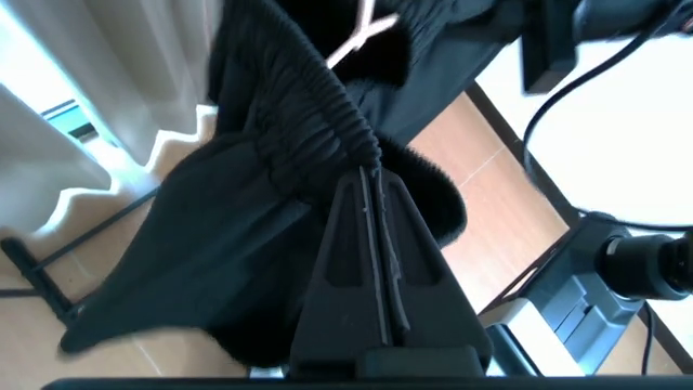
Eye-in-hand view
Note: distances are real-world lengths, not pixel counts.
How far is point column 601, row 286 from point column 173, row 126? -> 47.7 inches
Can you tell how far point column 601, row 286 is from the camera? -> 19.5 inches
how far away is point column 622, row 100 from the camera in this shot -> 46.5 inches
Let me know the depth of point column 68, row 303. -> 41.4 inches
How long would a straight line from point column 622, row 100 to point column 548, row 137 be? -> 12.1 inches
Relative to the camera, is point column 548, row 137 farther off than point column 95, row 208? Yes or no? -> Yes
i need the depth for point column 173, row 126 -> 46.4 inches
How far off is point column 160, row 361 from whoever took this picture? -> 42.6 inches
